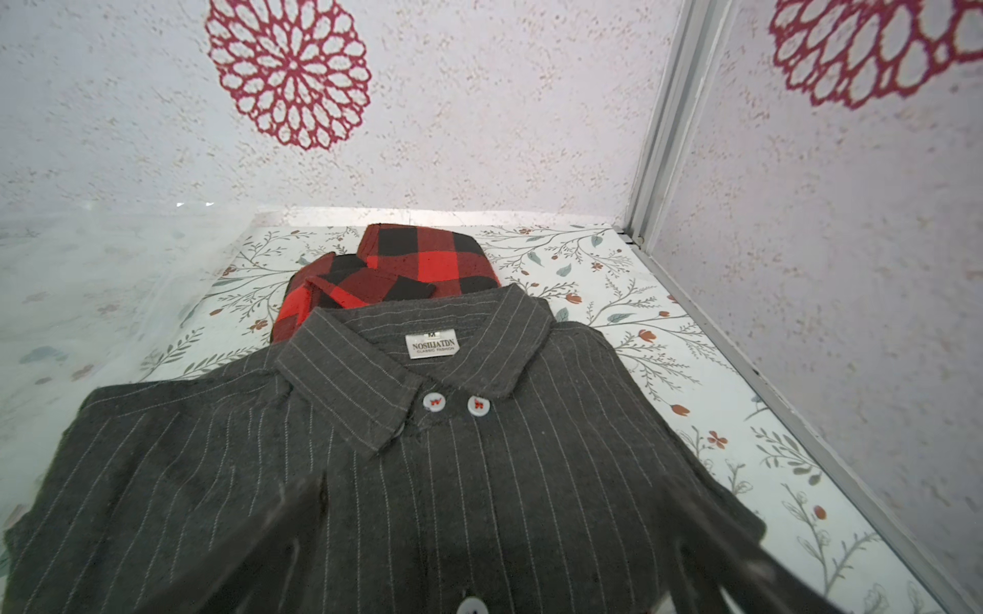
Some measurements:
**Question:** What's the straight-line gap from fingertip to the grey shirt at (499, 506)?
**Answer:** Approx. 52 millimeters.

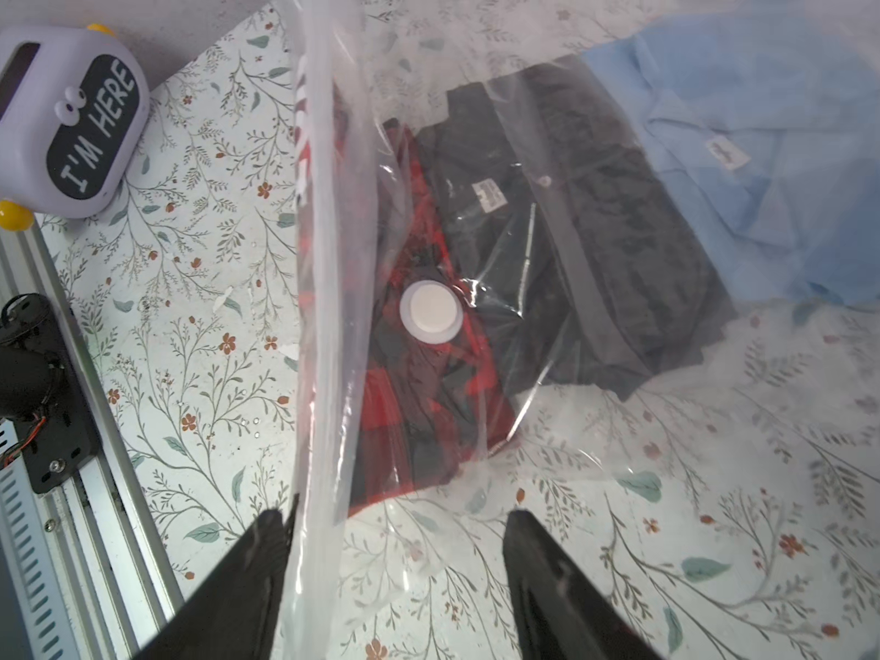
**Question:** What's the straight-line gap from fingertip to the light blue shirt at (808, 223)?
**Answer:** Approx. 426 millimeters.

